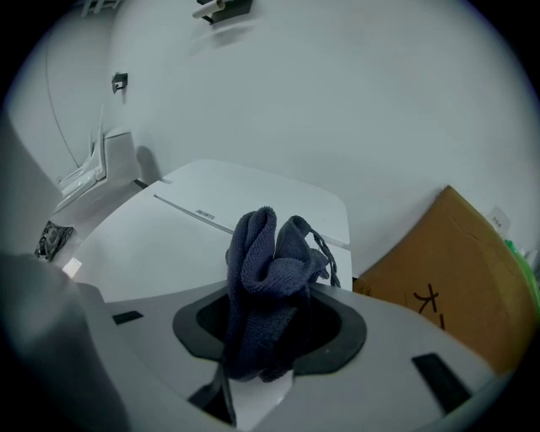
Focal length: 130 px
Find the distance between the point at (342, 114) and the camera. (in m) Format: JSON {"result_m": 0.243}
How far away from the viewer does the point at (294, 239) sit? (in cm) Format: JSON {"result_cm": 9.5}
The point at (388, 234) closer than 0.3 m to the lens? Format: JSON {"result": false}
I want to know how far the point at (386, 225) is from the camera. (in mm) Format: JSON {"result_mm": 353}
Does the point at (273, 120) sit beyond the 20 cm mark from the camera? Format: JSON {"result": true}
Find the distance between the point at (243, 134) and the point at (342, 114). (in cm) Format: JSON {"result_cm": 30.0}
